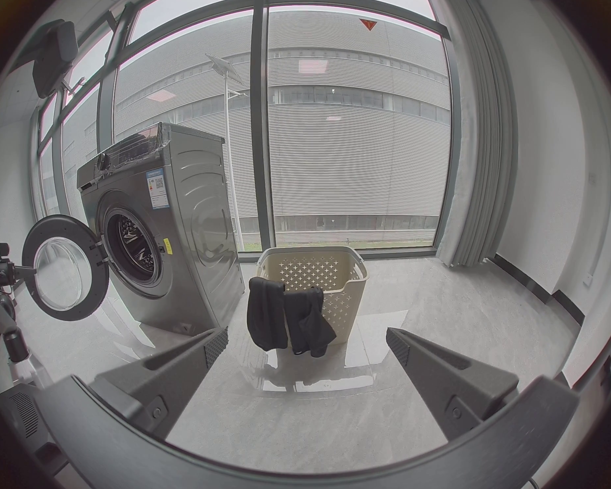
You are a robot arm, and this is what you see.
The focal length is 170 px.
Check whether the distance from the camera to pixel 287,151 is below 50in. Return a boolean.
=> true
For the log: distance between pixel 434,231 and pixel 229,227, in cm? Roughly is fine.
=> approx. 164cm
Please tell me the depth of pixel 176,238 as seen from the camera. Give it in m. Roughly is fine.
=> approx. 0.43m
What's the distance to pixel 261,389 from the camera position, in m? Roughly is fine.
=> approx. 0.48m
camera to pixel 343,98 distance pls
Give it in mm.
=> approx. 878mm
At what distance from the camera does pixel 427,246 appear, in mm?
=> approx. 1382mm
